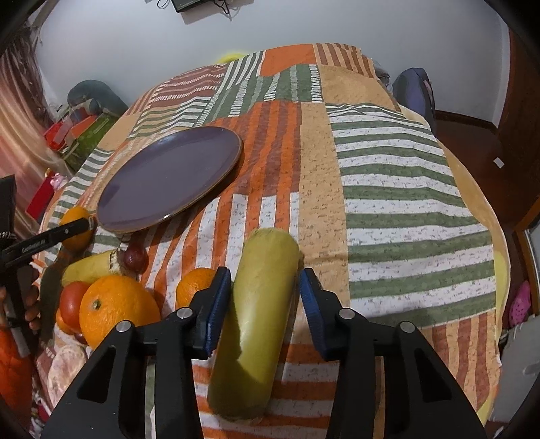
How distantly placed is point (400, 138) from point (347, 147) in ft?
0.20

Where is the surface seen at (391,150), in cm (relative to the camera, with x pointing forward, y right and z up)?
(16.1, 12.0, 6.8)

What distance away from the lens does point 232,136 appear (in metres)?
0.23

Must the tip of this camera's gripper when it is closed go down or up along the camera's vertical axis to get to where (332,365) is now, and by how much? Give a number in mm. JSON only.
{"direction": "down", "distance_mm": 44}

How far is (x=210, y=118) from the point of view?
1.018ft

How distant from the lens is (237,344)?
0.08m

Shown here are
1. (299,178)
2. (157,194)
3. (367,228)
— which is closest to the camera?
(367,228)

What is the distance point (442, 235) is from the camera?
11.0 cm

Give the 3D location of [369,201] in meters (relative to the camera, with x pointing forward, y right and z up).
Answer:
(0.141, 0.079, 0.017)

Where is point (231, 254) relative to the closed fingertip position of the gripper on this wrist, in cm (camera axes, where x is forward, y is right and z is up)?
(2.6, -2.6, 1.3)

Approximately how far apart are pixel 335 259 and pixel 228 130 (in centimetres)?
20.4

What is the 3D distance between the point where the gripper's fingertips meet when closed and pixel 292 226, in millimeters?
44

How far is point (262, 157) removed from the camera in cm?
19.0

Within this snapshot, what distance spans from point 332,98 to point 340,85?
45 mm

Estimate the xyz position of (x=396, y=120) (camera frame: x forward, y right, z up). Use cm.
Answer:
(19.1, 15.9, 12.4)

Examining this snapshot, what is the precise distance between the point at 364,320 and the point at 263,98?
0.30 m

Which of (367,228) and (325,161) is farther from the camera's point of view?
(325,161)

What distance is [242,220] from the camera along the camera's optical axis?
16.6 cm

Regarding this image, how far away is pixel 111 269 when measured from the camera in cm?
14.0

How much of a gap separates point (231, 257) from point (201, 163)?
12.3 cm

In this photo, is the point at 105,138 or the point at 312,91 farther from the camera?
the point at 105,138

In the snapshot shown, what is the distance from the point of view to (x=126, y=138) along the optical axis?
37.3 centimetres

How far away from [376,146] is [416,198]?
0.218ft

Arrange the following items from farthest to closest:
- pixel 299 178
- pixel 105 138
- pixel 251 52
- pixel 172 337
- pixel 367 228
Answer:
pixel 251 52 > pixel 105 138 > pixel 299 178 > pixel 367 228 > pixel 172 337

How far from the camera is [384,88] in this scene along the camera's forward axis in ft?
0.86

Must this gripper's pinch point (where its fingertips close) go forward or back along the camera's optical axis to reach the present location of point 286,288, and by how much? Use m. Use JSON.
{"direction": "back", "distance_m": 0.028}
